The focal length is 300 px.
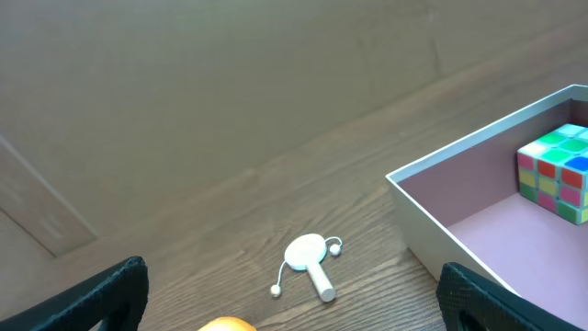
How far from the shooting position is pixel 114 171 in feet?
1.884

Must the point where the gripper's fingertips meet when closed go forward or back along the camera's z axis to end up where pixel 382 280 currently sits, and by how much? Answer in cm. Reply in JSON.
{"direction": "forward", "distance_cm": 18.5}

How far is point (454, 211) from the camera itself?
0.290 m

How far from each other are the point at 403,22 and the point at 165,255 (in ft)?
1.917

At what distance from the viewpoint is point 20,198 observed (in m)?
0.566

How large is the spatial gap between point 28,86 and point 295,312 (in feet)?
1.833

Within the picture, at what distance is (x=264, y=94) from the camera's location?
22.17 inches

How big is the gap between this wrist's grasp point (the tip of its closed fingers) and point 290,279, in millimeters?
248

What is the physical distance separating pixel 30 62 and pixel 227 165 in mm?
358

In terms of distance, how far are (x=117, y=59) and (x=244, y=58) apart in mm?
212

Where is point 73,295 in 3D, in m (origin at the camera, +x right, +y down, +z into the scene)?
(-0.050, 0.029, 0.067)

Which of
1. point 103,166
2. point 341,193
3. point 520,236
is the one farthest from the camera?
point 103,166

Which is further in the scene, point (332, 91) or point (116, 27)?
point (332, 91)

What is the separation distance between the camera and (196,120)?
562 mm

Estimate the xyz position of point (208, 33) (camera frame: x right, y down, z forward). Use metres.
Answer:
(-0.149, -0.225, 0.504)

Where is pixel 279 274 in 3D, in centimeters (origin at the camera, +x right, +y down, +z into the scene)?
(-1.8, 12.3, 33.9)

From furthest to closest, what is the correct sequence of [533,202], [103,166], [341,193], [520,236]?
[103,166] > [341,193] > [533,202] > [520,236]

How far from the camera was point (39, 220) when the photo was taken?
0.591m

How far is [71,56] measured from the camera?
0.483 m

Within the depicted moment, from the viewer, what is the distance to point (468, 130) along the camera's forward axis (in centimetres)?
42.8

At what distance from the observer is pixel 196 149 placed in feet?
1.918

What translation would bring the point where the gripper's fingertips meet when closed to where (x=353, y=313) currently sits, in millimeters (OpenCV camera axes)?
(52, 98, 169)

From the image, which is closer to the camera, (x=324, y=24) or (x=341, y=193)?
(x=341, y=193)

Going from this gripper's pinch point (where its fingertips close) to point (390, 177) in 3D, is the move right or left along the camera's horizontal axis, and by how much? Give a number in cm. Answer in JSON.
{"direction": "right", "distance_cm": 8.3}

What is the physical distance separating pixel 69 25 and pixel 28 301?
0.476m

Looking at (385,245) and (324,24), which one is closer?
(385,245)

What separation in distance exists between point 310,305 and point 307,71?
0.414 metres
